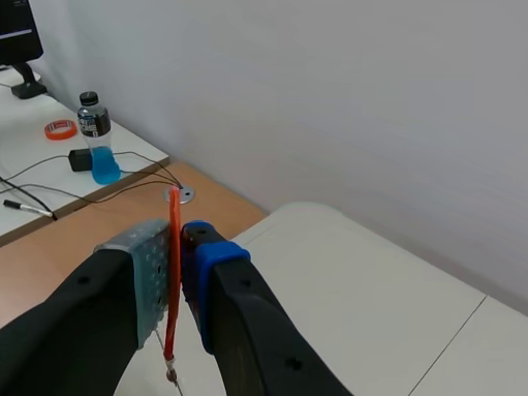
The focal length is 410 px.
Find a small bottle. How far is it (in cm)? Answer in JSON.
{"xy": [93, 115], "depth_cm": 87.8}
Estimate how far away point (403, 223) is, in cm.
66.6
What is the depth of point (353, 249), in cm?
53.0
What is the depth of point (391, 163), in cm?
62.9
